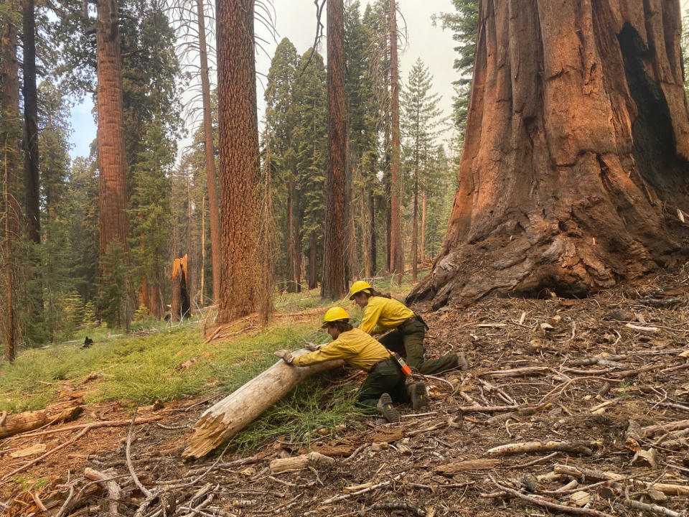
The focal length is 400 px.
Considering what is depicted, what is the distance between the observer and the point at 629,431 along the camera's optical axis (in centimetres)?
260

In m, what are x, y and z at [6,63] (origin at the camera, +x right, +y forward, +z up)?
(-11.57, 13.66, 6.68)

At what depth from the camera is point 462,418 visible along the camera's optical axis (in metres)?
3.37

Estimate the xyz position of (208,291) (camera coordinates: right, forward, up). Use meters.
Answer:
(-13.40, 39.25, -3.29)

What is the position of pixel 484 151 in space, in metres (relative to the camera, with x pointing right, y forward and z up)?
(2.38, 6.75, 1.82)

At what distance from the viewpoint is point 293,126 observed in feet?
89.9

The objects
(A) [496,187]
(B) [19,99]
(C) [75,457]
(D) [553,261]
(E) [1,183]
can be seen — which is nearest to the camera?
(C) [75,457]

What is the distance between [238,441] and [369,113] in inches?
921

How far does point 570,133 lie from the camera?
19.0 feet

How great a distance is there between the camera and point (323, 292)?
12.0m

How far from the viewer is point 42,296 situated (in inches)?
440

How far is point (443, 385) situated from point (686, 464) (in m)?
2.15

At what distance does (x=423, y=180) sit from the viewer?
914 inches

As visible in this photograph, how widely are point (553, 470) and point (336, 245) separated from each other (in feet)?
30.8

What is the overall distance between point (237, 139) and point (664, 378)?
776 centimetres

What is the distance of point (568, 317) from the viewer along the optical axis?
4.87 metres

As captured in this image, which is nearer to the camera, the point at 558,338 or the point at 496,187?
the point at 558,338

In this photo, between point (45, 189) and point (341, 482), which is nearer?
point (341, 482)

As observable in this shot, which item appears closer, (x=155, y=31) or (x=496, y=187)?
(x=496, y=187)

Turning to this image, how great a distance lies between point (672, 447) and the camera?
2.42 metres

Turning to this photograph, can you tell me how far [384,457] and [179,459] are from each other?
1.86 metres

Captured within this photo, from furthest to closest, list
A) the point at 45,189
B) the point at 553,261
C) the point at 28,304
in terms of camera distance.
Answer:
the point at 45,189, the point at 28,304, the point at 553,261

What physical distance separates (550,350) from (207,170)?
17.3m
